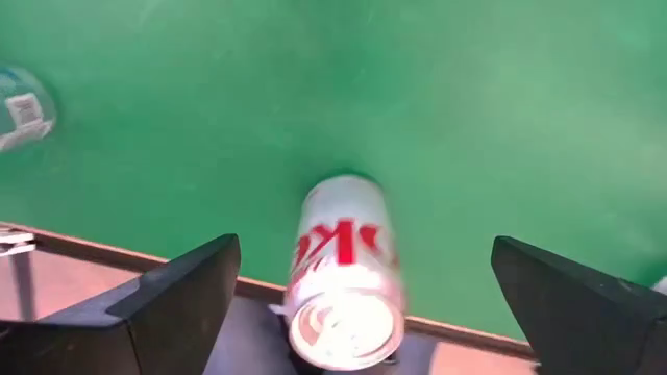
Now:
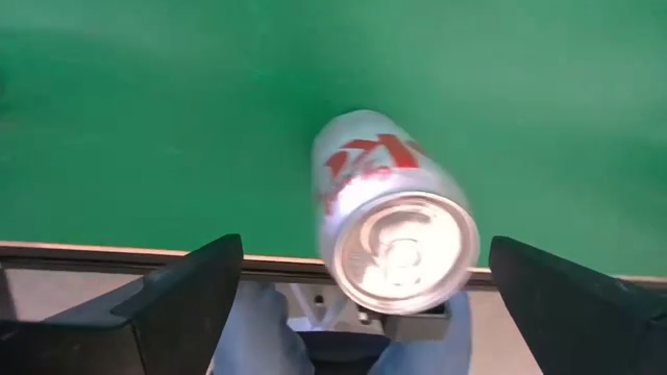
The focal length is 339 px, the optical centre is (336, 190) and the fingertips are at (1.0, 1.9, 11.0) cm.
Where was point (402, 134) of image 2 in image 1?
[369, 215]
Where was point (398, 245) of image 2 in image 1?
[344, 322]
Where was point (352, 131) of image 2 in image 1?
[323, 212]
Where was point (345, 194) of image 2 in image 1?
[303, 282]
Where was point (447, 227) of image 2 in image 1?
[384, 314]
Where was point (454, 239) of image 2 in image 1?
[389, 322]
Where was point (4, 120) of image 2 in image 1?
[59, 140]
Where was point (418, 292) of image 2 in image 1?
[354, 357]
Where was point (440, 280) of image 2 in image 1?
[371, 351]
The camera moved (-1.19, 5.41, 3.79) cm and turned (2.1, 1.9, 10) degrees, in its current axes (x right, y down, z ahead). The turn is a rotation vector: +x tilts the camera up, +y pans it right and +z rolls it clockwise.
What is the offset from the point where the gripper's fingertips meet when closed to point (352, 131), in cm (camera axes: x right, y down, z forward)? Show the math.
Same point in image 1: (323, 212)
Lens distortion: small
Without the rotation = (323, 212) rotated by (-2.1, -1.9, -10) degrees = (317, 227)
Disparity in y = 227 - 131 = 96 px
Pixels from centre = 227 - 190 = 37 px
Depth = (focal length * move down - pixels from centre * move ahead) / disparity = (339 * 5.41 - 37 * 3.79) / 96 = (1833.99 - 140.23) / 96 = 1693.76 / 96 = 17.6 cm
Right of the camera = (x - centre x) * depth / focal length = (352 - 336) * 17.6 / 339 = 0.8 cm
Down from the camera = (y - centre y) * depth / focal length = (131 - 190) * 17.6 / 339 = -3.1 cm
From the fingertips = (right, down, depth) - fingertips = (0.8, -3.1, 17.6) - (1.0, 1.9, 11.0) = (-0.2, -5.0, 6.6) cm
Is that point where the fingertips would close? no
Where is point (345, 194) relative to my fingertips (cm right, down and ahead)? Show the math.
Same point in image 1: (303, 282)
Lens distortion: small
Without the rotation = (303, 282) rotated by (-2.1, -1.9, -10) degrees = (309, 301)
Disparity in y = 301 - 194 = 107 px
Pixels from centre = 301 - 190 = 111 px
Depth = (focal length * move down - pixels from centre * move ahead) / disparity = (339 * 5.41 - 111 * 3.79) / 107 = (1833.99 - 420.69) / 107 = 1413.3 / 107 = 13.2 cm
Right of the camera = (x - centre x) * depth / focal length = (345 - 336) * 13.2 / 339 = 0.4 cm
Down from the camera = (y - centre y) * depth / focal length = (194 - 190) * 13.2 / 339 = 0.2 cm
From the fingertips = (right, down, depth) - fingertips = (0.4, 0.2, 13.2) - (1.0, 1.9, 11.0) = (-0.6, -1.7, 2.2) cm
Is that point where the fingertips would close? no
